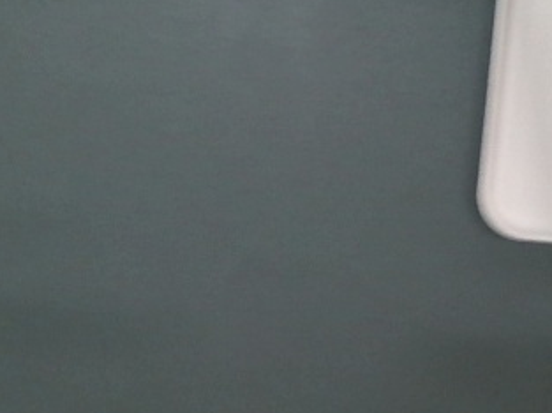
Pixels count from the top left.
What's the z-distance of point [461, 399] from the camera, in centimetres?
51.3
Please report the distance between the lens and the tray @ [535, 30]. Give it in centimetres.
45.1
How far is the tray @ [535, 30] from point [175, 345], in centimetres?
36.3
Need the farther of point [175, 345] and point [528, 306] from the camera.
point [175, 345]
